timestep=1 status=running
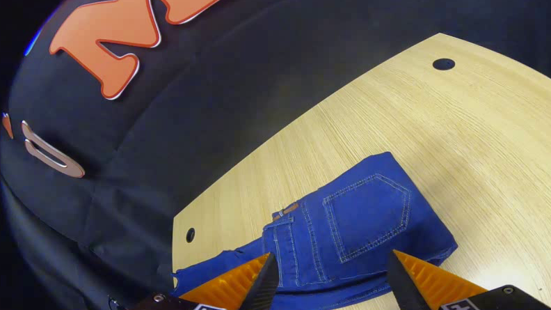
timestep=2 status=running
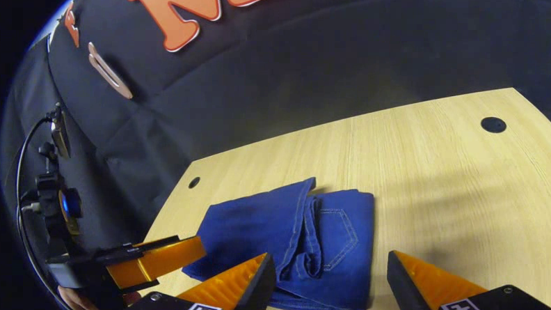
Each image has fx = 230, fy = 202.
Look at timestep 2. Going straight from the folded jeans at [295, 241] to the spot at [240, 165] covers 39.5 cm.
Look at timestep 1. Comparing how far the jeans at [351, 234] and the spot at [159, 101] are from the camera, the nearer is the jeans at [351, 234].
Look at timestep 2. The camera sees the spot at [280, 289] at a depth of 24.3 cm.
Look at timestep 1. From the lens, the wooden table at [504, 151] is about 19.3 cm away.
